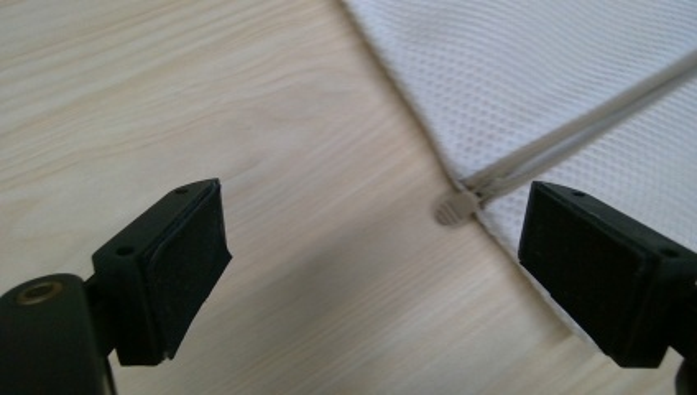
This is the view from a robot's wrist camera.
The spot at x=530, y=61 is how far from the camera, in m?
0.179m from the camera.
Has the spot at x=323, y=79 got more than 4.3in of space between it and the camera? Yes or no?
Yes.
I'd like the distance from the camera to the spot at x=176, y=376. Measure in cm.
It's about 12.9cm away.
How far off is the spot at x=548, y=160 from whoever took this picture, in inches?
It's 6.6in away.
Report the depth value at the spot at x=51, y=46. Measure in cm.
About 15.0cm.
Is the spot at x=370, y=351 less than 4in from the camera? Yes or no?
No.
